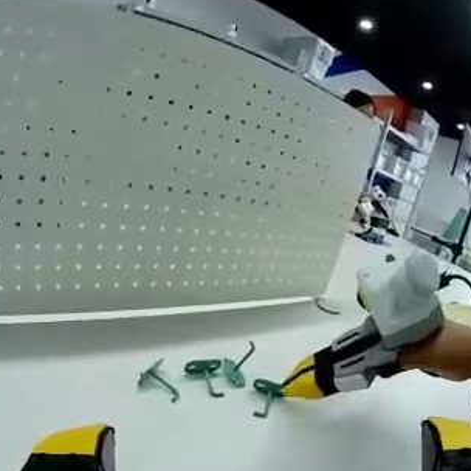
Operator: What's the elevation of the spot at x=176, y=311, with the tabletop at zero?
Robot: around 0.0 cm
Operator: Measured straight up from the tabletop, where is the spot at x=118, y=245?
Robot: around 10.3 cm
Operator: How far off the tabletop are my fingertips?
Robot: around 16.0 cm
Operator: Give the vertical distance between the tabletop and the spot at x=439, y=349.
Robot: around 13.5 cm
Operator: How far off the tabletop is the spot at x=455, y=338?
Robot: around 14.9 cm
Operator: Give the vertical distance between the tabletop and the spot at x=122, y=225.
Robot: around 12.7 cm
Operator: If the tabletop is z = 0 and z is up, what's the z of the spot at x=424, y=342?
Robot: around 13.4 cm
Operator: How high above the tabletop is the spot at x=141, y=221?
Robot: around 13.3 cm
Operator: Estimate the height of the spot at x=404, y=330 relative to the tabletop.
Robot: around 14.4 cm
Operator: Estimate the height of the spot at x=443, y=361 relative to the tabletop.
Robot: around 12.7 cm
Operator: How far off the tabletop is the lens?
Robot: around 25.0 cm
